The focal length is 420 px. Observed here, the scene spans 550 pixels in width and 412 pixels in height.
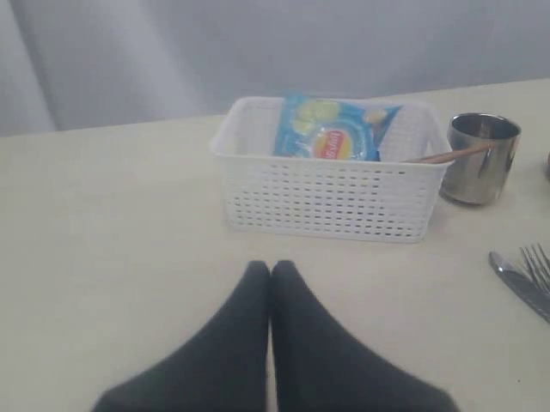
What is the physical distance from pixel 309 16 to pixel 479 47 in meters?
0.330

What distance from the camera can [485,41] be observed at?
0.764m

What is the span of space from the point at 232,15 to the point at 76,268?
1.412ft

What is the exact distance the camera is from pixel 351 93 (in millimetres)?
761

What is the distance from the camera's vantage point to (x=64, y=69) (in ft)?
2.066

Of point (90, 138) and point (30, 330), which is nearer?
point (30, 330)

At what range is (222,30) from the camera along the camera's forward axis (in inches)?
25.55

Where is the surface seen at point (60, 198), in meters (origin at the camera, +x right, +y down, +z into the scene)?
(-0.250, 0.014, 0.501)

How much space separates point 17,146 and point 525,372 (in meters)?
0.665

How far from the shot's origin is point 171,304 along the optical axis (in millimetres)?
357

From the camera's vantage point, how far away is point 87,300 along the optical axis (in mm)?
364

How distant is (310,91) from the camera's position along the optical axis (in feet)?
2.425

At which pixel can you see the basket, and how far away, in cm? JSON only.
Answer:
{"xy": [330, 201], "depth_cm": 39.2}

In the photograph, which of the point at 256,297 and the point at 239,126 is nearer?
the point at 256,297

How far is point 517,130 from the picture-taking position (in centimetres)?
42.1

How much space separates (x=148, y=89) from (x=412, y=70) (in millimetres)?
460

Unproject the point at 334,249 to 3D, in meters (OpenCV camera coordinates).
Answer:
(0.059, 0.060, 0.406)

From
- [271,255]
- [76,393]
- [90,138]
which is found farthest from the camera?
[90,138]
